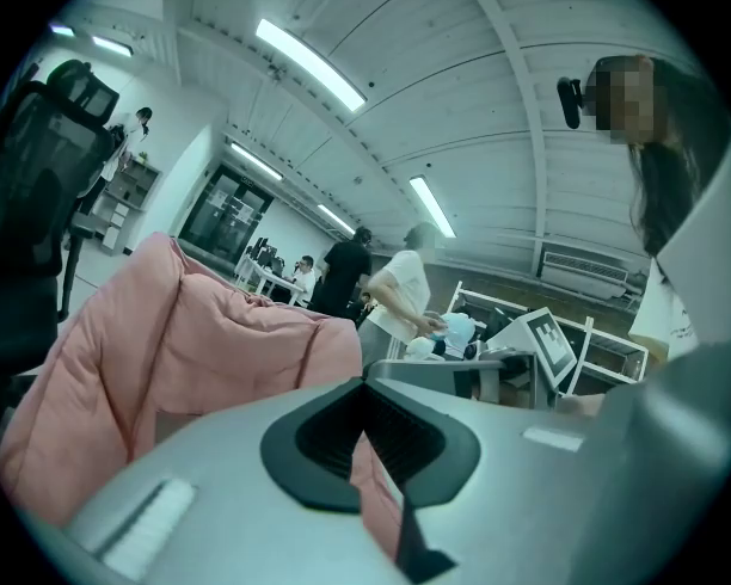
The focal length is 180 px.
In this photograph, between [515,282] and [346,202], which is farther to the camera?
[346,202]

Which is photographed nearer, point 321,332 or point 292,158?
point 321,332

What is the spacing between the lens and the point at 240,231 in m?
4.18

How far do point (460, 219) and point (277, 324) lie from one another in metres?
3.27

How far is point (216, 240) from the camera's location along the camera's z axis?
3876mm

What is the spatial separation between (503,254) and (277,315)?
12.857ft

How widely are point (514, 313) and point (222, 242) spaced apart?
645.4 centimetres

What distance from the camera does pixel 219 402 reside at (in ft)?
0.97

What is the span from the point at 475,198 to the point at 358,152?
1770 mm

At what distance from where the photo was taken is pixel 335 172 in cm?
306.4

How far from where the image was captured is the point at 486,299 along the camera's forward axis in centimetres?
253.5

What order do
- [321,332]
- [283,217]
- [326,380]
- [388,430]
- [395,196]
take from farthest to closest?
[283,217]
[395,196]
[321,332]
[326,380]
[388,430]

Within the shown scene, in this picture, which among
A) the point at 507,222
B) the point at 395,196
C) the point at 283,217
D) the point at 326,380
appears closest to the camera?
the point at 326,380

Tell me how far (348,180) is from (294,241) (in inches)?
89.82

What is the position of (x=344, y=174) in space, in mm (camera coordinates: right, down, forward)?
(-384, -2209, 3035)

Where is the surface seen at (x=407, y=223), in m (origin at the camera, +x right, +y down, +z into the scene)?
(0.925, -1.499, 3.755)

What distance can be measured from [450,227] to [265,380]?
2.90m

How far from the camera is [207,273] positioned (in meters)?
0.36

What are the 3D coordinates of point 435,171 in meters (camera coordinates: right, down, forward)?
(0.946, -1.638, 2.098)

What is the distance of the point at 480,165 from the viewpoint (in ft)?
5.42

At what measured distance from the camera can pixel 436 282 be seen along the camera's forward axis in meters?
3.93

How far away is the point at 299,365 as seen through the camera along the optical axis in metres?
0.46
